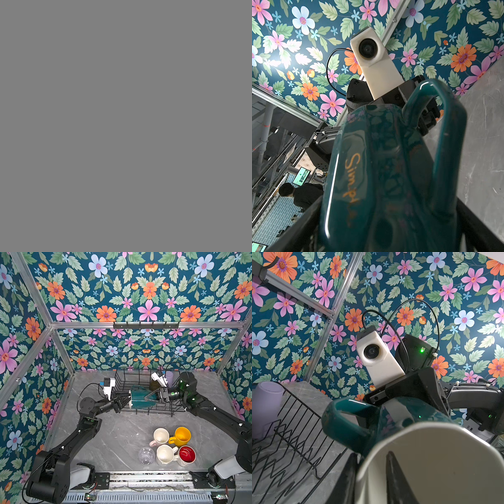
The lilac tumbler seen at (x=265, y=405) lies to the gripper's left.
